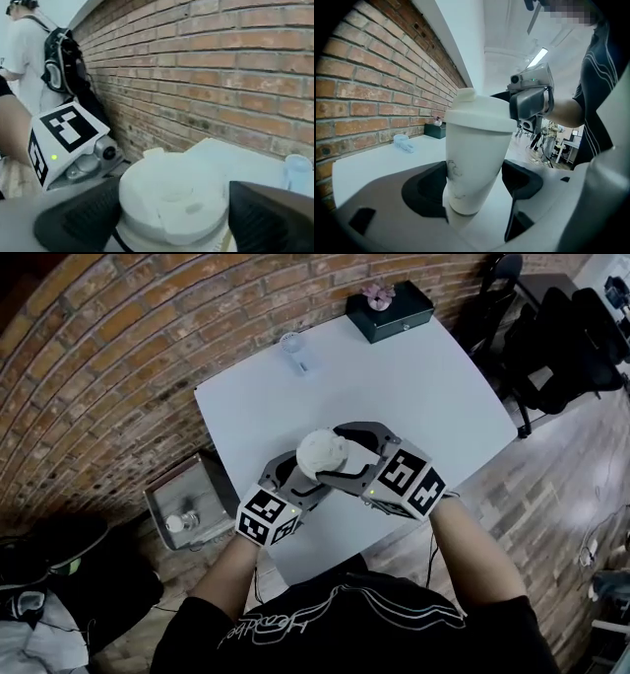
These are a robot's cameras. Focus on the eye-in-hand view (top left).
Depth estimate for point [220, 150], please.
Point [220, 150] sits about 46.1 centimeters away.
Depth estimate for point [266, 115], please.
Point [266, 115] sits about 36.6 centimeters away.
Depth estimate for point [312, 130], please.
Point [312, 130] sits about 28.0 centimeters away.
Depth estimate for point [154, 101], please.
Point [154, 101] sits about 72.4 centimeters away.
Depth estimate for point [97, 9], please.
Point [97, 9] sits about 93.1 centimeters away.
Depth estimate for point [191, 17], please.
Point [191, 17] sits about 43.3 centimeters away.
